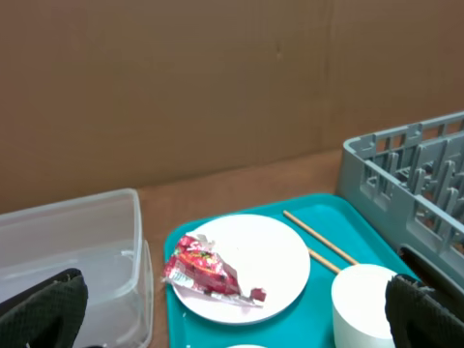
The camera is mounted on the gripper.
<question>Is there more horizontal room between the small white cup at (360, 283) and the left edge of the photo than between it and the right edge?</question>
<answer>yes</answer>
<question>If I pad the canvas so the small white cup at (360, 283) ends up centred, which side needs the extra padding, right or left?</question>
<answer>right</answer>
